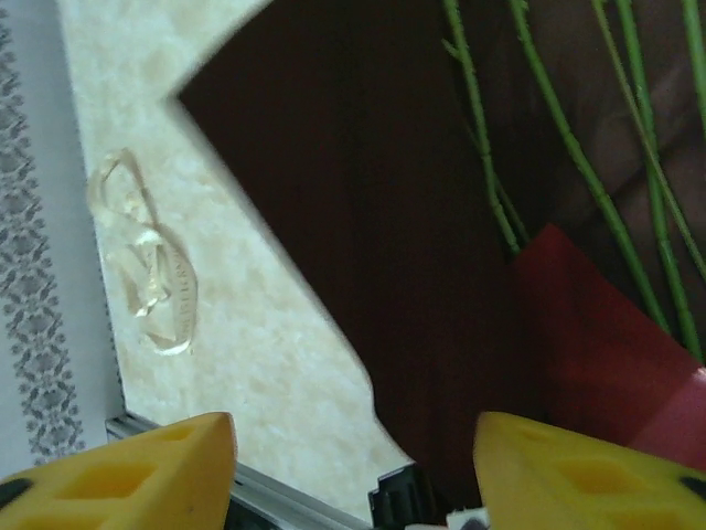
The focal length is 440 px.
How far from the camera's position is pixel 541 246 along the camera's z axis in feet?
0.723

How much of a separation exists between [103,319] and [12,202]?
0.219 metres

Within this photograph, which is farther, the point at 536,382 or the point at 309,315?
the point at 309,315

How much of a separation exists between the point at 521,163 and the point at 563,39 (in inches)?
2.52

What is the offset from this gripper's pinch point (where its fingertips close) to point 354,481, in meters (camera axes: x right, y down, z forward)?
(0.001, 0.145, 0.274)

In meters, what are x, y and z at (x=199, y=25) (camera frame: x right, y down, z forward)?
(-0.144, -0.227, 0.401)

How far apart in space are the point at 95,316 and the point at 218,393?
14.32 inches

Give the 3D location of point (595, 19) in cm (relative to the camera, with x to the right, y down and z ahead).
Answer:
(11.8, -12.2, 20.9)

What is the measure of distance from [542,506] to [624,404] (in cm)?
18.1

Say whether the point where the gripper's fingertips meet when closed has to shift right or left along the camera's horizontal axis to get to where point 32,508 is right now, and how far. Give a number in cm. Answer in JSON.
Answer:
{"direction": "left", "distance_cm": 4.4}

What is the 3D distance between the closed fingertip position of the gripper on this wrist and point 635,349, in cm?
17.2

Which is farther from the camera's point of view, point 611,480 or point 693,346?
point 693,346

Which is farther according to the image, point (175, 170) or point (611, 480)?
point (175, 170)

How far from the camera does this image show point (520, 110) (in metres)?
0.237

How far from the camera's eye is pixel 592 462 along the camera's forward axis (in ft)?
0.232

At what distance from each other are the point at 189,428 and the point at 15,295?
71.7 cm

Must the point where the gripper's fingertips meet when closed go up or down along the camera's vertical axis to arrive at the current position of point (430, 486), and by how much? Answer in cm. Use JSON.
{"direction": "down", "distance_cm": 6.9}

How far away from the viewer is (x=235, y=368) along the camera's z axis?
0.452 meters

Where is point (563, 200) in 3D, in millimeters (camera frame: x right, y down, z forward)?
(112, -37, 230)

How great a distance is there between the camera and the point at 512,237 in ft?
0.813

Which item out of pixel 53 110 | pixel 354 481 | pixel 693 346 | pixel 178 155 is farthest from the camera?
pixel 53 110

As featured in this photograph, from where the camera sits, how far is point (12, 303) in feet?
2.052

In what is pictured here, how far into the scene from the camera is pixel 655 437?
0.663 ft

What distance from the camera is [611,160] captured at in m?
0.214

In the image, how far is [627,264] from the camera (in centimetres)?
21.6

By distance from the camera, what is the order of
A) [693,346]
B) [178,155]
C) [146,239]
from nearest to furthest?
[693,346]
[178,155]
[146,239]

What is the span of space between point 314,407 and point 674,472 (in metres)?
0.342
